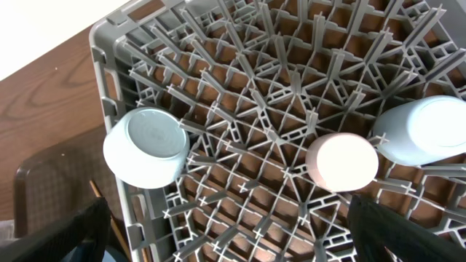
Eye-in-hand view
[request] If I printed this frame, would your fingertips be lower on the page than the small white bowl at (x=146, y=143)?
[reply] Yep.
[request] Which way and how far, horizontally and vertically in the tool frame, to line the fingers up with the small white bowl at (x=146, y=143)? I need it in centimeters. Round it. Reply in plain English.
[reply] It's 11 centimeters left and 7 centimeters down.
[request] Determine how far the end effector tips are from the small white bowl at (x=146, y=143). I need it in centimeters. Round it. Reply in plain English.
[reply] The gap is 23 centimeters.
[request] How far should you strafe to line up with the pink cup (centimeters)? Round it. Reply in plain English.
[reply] Roughly 11 centimeters right for the pink cup.
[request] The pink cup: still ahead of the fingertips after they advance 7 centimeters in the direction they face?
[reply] Yep.
